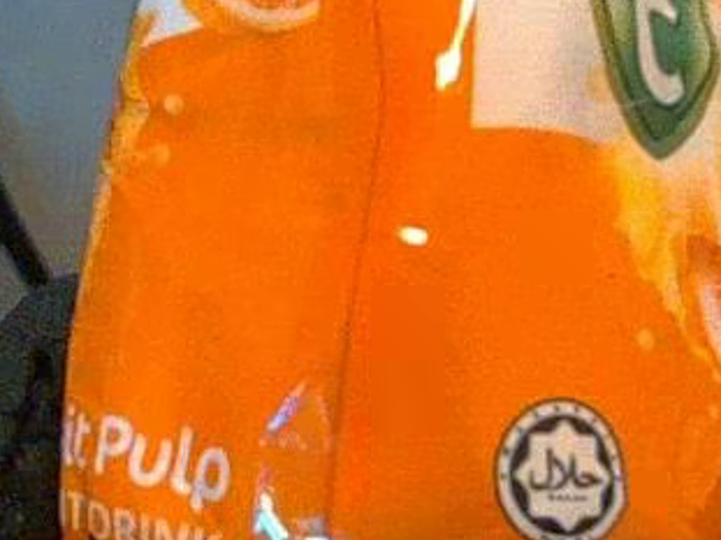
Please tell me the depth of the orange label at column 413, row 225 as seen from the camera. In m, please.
0.058
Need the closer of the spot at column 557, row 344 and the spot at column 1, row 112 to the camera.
spot at column 557, row 344
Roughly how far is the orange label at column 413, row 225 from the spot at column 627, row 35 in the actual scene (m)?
0.021
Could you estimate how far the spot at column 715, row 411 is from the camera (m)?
0.064
